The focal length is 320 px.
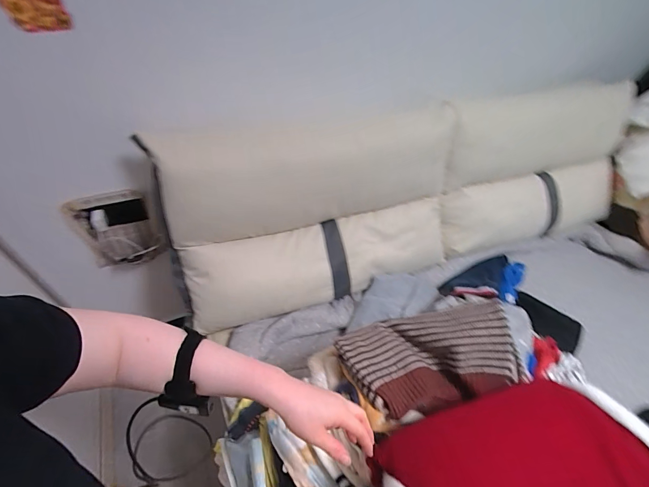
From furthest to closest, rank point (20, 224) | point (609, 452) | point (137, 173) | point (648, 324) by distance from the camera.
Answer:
point (648, 324) > point (20, 224) > point (137, 173) > point (609, 452)

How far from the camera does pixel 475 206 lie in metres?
1.234

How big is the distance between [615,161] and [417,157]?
3.243 ft

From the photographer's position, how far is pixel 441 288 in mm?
1173

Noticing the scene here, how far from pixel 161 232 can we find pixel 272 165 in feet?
1.558

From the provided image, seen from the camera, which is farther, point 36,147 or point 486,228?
point 486,228

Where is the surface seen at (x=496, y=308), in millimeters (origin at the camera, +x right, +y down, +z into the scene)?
(347, 133, 657)

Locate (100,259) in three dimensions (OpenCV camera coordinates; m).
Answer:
(-0.813, 0.057, 1.149)

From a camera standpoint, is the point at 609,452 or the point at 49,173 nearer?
the point at 609,452

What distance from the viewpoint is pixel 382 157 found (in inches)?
40.49

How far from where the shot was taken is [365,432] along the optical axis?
42.7 centimetres

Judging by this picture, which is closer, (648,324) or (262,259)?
(262,259)

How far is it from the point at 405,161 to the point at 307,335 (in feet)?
2.124

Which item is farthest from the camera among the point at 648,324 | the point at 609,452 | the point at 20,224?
the point at 648,324

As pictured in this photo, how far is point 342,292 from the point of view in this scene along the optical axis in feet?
3.705

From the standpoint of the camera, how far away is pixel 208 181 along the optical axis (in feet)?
2.898

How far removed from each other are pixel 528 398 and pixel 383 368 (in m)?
0.247

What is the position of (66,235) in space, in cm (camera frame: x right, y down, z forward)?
(-93.2, -2.7, 114.6)

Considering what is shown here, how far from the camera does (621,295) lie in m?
1.321

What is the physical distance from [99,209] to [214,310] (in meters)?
0.484

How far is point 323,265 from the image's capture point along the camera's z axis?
107.2 centimetres

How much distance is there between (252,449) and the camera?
2.332 feet

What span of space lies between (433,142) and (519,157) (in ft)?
1.579
